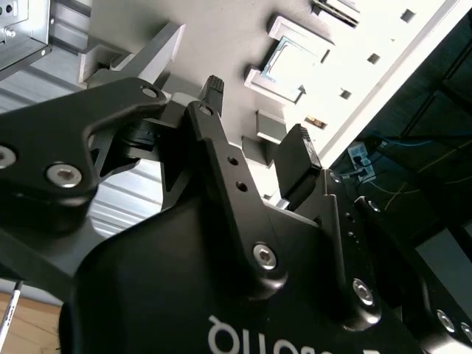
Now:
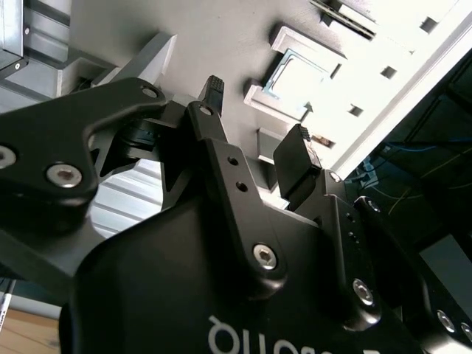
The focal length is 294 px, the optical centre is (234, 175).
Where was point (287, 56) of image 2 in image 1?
[283, 43]
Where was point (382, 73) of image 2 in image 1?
[368, 59]
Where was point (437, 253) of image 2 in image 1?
[434, 247]
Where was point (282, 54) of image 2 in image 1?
[278, 41]
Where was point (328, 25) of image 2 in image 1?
[317, 15]
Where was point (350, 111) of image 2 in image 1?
[341, 95]
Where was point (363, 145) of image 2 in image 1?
[353, 126]
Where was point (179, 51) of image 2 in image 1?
[187, 39]
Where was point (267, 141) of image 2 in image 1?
[265, 122]
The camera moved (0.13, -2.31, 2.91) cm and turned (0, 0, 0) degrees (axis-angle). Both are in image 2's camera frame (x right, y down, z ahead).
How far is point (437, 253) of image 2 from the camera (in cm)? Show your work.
Match in image 1: (434, 247)
Lens distortion: small
Corrected for the turn = (434, 247) rotated by (0, 0, 0) degrees = (434, 247)
Disparity in y = 247 - 253 = -6 px, too small to triangulate
Estimated depth ≈ 151.6 cm
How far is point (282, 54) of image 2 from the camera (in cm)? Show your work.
Match in image 1: (278, 41)
Lens distortion: small
Corrected for the turn = (278, 41) rotated by (0, 0, 0) degrees = (278, 41)
Disparity in y = 41 - 54 = -13 px
Pixels from centre = 41 - 175 = -134 px
Depth = (focal length × move down - pixels from centre × move ahead) / disparity = (294 × (-2.31) - (-134) × 2.91) / (-13) = (-679.14 - (-389.94)) / (-13) = -289.2 / (-13) = 22.2 cm
